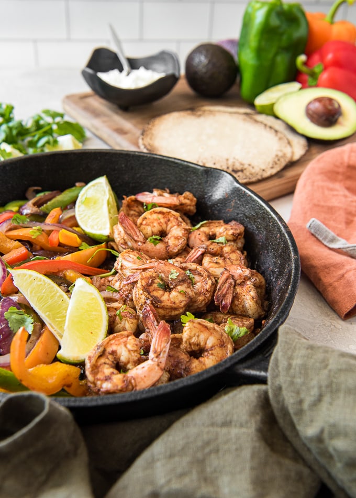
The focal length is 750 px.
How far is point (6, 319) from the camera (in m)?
0.513
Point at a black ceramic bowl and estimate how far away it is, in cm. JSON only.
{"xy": [133, 94], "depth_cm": 81.1}
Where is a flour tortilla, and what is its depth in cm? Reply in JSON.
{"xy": [219, 142], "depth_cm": 76.9}
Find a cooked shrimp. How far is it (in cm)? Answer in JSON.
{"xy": [128, 361], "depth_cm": 47.7}
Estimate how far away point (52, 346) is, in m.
0.509
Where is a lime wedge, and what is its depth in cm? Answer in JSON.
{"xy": [83, 323], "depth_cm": 50.9}
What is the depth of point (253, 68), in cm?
88.0
